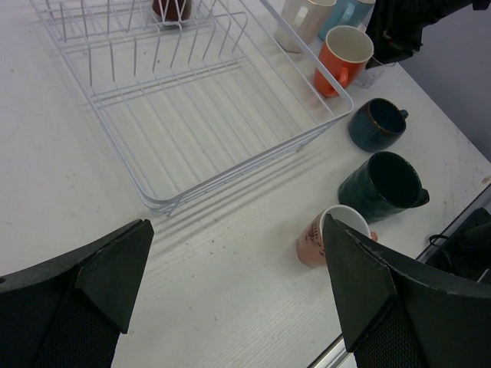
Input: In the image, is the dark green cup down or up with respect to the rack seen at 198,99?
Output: down
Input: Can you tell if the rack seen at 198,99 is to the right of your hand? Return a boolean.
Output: false
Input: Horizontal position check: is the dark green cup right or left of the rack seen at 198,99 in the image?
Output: right
